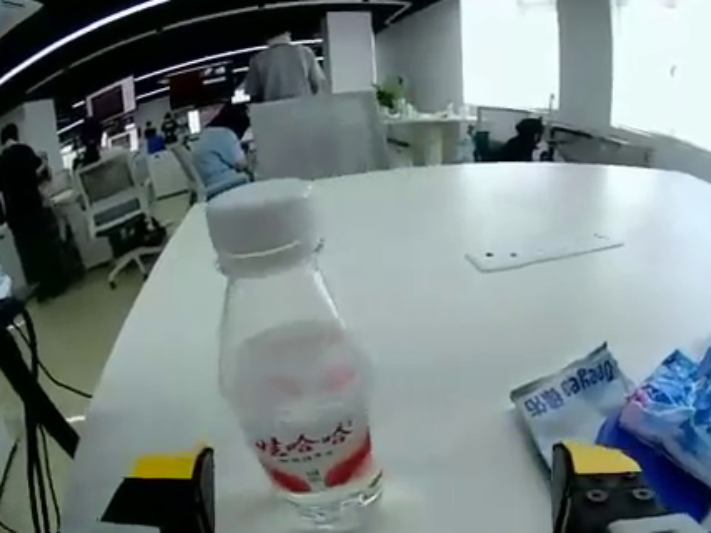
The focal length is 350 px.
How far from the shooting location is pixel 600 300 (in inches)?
12.83

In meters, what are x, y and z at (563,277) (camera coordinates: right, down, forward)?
(0.253, 0.008, 0.376)

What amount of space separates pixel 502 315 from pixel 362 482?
0.793 feet

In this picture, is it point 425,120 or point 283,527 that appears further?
point 425,120

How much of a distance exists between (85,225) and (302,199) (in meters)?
3.43

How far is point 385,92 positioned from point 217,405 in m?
3.57

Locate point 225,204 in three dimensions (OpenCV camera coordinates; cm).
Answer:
(-3.4, -1.7, 8.8)

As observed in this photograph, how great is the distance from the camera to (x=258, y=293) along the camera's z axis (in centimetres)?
9.6

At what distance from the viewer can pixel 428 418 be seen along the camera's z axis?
0.22m

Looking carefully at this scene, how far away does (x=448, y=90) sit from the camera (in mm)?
4226

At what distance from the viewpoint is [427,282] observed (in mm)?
392

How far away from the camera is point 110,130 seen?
2461 millimetres

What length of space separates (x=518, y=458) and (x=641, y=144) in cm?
275.6

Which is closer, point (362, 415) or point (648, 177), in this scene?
point (362, 415)

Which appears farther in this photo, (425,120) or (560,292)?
(425,120)

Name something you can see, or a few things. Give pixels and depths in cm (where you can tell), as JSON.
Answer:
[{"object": "water bottle", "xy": [293, 358]}, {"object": "white table", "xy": [522, 342], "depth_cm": 28.4}]

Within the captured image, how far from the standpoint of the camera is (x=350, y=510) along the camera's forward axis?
0.14 m

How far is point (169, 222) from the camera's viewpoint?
3.48 metres
